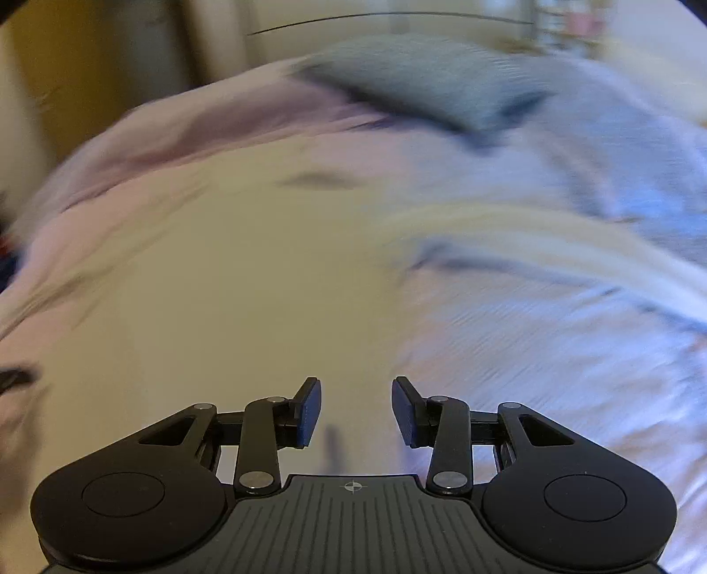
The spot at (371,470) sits 17.4 cm from the camera.
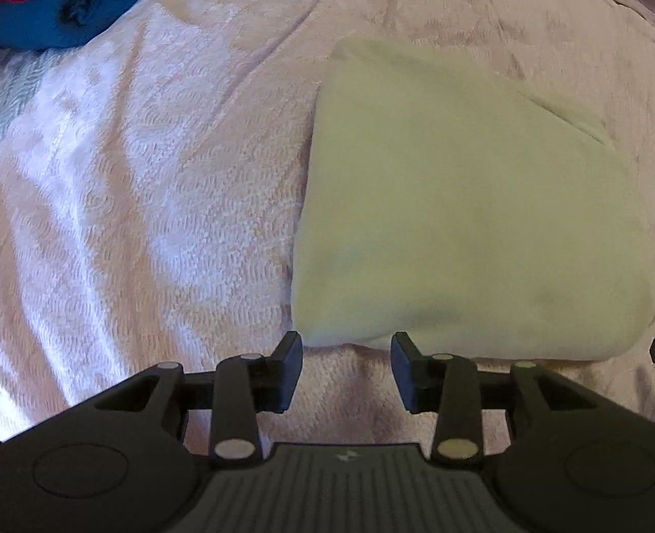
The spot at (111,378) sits 18.8 cm from the camera.
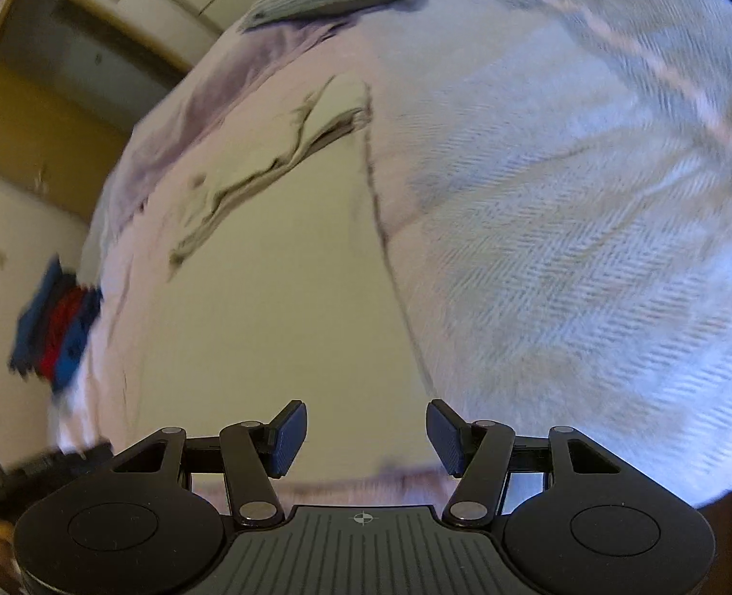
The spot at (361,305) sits 27.0 cm from the camera.
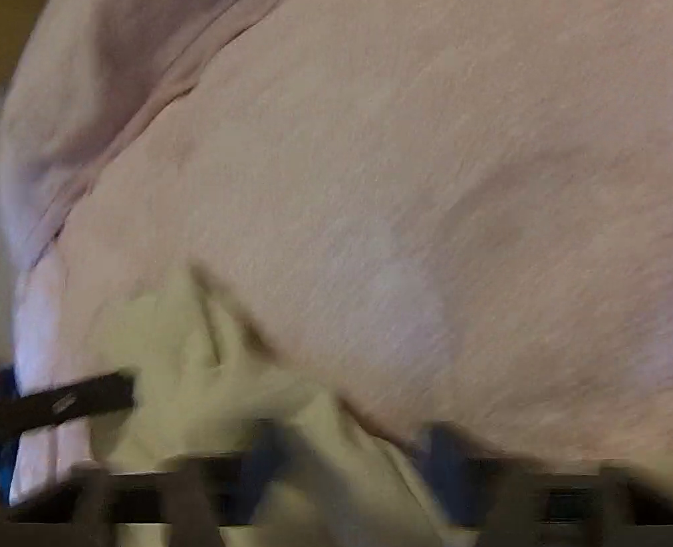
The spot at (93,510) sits 7.0 cm from the camera.
